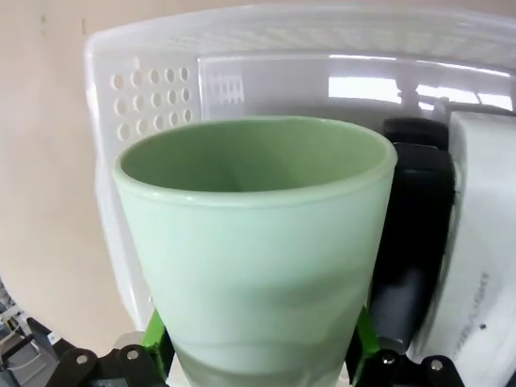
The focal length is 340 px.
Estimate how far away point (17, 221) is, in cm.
44.9
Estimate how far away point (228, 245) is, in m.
0.069
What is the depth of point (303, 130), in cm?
11.9
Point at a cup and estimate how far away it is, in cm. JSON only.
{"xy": [256, 215], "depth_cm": 6.4}
